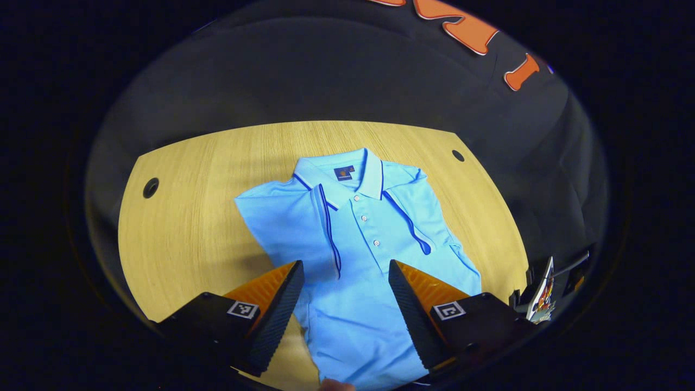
Estimate depth: point (310, 311). Measure in centimetres.
Answer:
It's 18.0 cm away.
depth of point (409, 315)
Measure in centimetres.
Answer:
Roughly 8.0 cm from the viewpoint.
Depth difference? point (467, 172) vs. point (321, 92). Measure in centimetres.
Answer:
Roughly 15.2 cm farther from the camera.
From where this photo was taken, how far away is point (214, 191) (centimetres)?
Answer:
Close to 24.9 cm.
